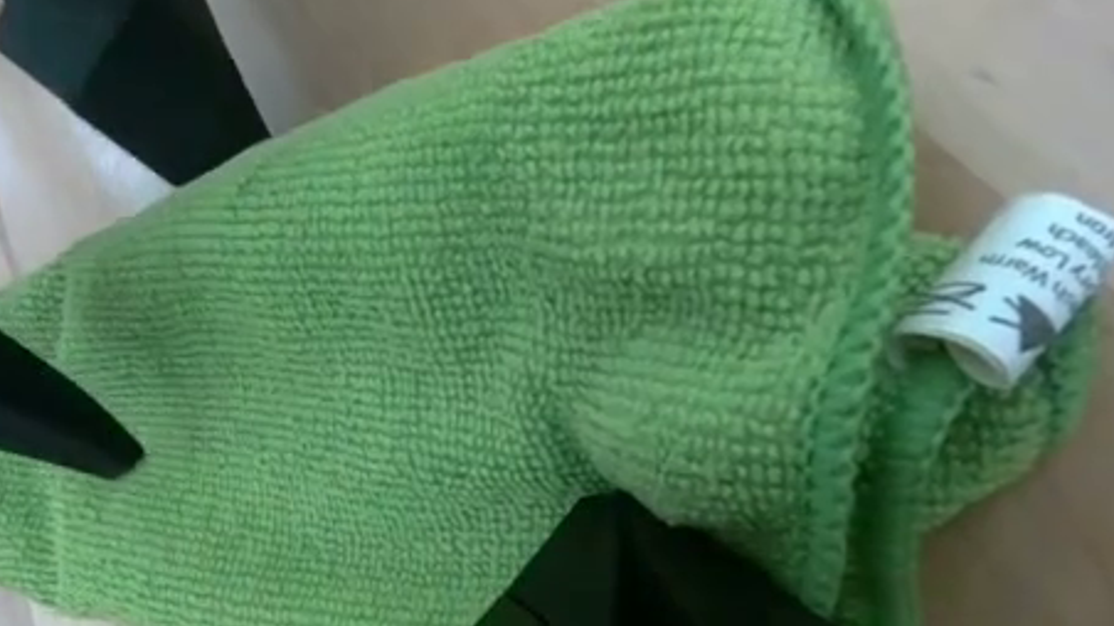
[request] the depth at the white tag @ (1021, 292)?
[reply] Approximately 8.0 centimetres.
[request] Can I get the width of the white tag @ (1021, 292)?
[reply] 1.3 centimetres or so.
